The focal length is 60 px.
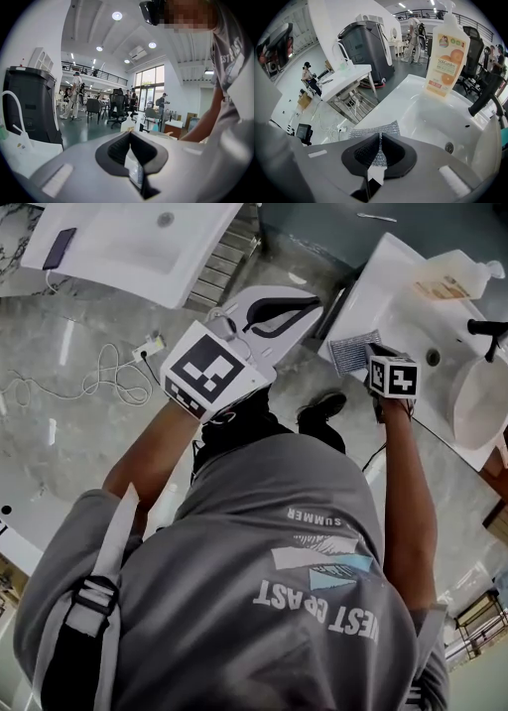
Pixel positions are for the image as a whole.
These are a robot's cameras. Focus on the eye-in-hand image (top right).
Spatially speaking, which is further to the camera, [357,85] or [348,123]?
[348,123]

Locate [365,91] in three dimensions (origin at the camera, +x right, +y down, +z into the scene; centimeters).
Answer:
(-30.0, -22.1, 111.7)

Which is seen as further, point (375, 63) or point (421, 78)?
point (375, 63)

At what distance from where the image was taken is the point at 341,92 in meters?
0.421

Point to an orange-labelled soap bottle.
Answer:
[448, 51]

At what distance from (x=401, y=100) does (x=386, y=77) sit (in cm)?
99.6

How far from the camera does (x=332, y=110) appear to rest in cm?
143.1

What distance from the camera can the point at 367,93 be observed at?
1071 millimetres

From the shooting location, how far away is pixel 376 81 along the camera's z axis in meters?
1.002

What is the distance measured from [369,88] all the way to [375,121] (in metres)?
1.045

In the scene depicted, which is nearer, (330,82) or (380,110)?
(380,110)

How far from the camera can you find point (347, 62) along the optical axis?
0.538m

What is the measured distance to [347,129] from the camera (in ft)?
3.480

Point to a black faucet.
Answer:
(488, 92)

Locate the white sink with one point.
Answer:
(440, 119)

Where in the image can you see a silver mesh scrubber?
(373, 130)

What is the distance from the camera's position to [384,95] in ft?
3.021

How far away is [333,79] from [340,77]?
0.176 metres

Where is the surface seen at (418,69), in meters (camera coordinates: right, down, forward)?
(1.030, -0.904, 1.363)

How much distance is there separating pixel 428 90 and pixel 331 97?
0.571 meters

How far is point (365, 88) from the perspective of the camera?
1.163 metres
